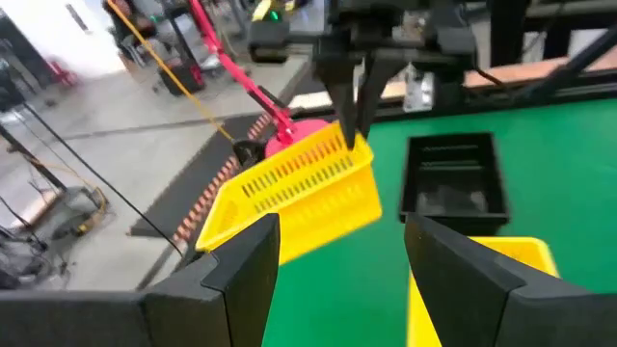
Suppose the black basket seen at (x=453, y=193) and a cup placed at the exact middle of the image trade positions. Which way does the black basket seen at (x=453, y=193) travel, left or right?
left
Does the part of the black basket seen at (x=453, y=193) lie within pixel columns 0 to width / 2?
no
